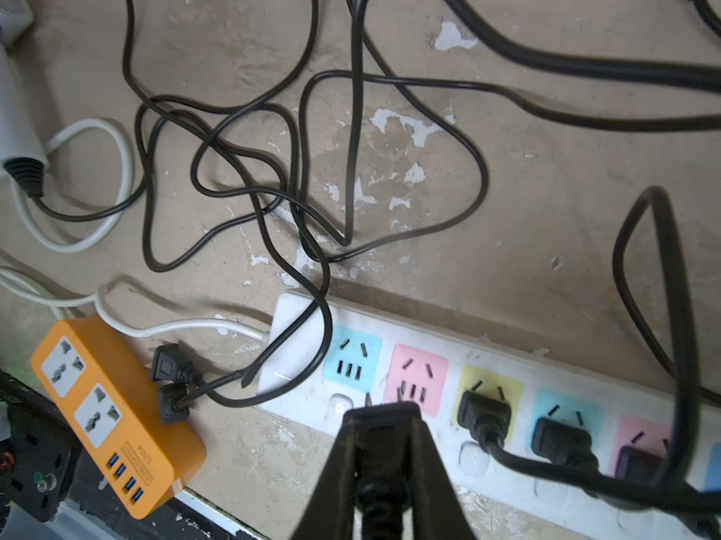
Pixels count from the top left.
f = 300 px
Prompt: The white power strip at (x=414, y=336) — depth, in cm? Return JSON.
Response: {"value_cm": 18.5}

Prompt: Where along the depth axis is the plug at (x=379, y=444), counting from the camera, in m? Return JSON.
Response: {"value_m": 0.081}

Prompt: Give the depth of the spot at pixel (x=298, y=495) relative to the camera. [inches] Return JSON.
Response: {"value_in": 9.1}

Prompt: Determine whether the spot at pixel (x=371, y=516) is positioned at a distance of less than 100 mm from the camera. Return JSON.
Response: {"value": true}

